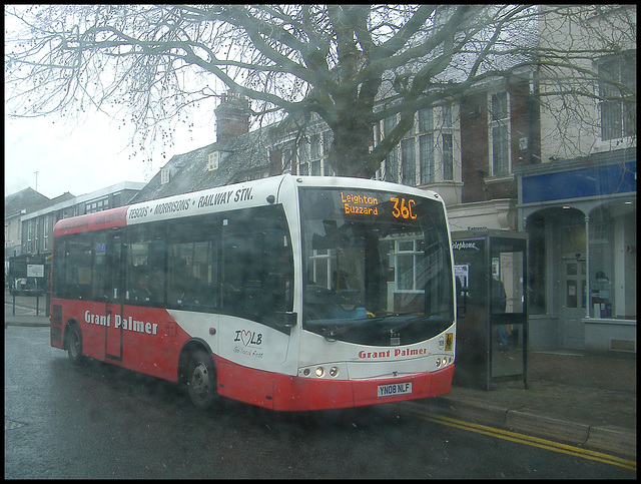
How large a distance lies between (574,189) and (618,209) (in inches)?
39.7

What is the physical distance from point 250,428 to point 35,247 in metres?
17.7

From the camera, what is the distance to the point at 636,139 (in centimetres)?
1062

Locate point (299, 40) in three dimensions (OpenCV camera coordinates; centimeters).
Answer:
(-37, -364, 1095)

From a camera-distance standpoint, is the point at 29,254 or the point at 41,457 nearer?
the point at 41,457

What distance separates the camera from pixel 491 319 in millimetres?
8531

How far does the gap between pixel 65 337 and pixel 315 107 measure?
660 centimetres

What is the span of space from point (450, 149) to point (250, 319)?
1165 centimetres

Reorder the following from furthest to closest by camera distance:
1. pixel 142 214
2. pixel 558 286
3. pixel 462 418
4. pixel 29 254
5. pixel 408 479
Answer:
pixel 29 254, pixel 558 286, pixel 142 214, pixel 462 418, pixel 408 479

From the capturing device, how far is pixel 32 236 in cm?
2084

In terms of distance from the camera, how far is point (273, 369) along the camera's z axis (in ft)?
21.0

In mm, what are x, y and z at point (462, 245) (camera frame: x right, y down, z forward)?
(2092, 44, 8930)

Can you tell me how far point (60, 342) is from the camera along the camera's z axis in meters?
12.0

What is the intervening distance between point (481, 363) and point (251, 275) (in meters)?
3.76

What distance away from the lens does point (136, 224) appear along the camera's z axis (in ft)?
31.2

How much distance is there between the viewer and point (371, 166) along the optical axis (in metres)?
10.8

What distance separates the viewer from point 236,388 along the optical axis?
22.8 ft

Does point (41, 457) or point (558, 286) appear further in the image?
point (558, 286)

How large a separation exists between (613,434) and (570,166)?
8221 mm

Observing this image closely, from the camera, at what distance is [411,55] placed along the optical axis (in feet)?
33.3

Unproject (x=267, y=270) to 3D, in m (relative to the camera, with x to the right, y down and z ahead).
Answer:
(-0.57, 0.31, 6.59)

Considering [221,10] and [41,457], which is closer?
[41,457]

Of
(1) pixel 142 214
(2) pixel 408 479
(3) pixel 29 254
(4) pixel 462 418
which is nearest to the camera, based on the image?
(2) pixel 408 479
